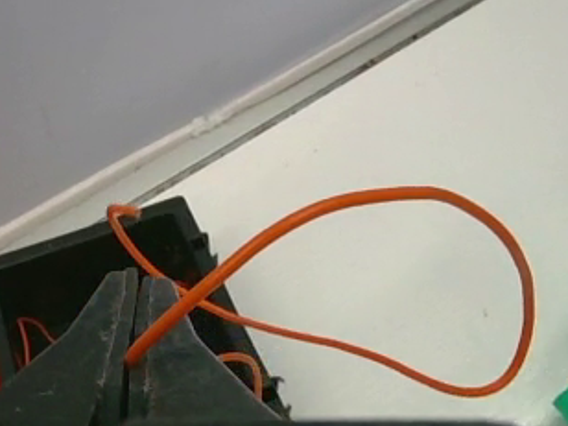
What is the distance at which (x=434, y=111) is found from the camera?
0.537 m

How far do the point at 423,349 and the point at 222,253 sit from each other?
13.3 cm

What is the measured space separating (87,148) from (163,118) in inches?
2.44

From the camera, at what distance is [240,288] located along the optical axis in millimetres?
448

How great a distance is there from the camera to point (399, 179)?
1.643ft

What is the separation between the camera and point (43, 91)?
42.4cm

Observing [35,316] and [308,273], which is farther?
[308,273]

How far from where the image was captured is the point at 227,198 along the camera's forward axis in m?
0.488

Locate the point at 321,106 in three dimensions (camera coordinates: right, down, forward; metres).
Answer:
(0.026, -0.078, 0.539)

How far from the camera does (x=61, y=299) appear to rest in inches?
15.56

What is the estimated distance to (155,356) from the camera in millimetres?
96

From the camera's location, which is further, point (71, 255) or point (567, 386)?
point (567, 386)

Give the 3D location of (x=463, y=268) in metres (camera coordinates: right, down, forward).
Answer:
(0.107, 0.034, 0.462)

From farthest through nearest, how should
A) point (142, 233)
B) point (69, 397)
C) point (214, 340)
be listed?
point (142, 233) → point (214, 340) → point (69, 397)

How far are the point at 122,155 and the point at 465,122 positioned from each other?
0.799 feet

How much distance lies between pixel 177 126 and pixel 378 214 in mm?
160

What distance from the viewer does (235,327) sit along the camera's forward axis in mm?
348

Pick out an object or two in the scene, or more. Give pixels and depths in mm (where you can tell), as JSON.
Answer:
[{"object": "orange cable", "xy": [386, 194]}, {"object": "black bin", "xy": [45, 264], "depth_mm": 370}]
